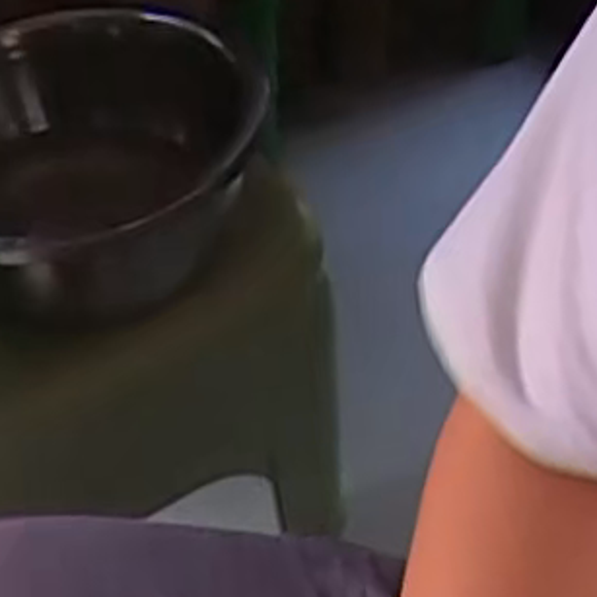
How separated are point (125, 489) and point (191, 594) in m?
0.312

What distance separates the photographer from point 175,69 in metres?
0.767

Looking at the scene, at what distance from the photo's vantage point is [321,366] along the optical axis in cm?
86.6

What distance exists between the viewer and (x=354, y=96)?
1571 mm

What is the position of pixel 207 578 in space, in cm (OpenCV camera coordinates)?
(-3.8, 11.7, 49.3)

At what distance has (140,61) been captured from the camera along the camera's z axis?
767 millimetres

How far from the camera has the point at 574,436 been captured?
366 mm

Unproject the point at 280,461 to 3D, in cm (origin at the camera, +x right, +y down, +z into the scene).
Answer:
(-1.3, 12.0, 86.3)

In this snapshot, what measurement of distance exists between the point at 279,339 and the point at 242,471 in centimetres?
10.0

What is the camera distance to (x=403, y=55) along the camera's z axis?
1546mm

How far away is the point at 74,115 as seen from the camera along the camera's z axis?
30.57 inches

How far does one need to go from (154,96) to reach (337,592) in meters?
0.403

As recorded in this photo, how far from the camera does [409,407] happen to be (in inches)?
58.12

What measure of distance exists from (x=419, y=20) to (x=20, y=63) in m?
0.835

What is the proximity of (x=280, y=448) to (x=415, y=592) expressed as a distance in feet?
1.476

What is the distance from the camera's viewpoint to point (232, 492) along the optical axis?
0.827m

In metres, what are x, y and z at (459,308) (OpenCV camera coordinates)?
(0.053, 0.003, 0.389)

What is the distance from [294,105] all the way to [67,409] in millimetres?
861
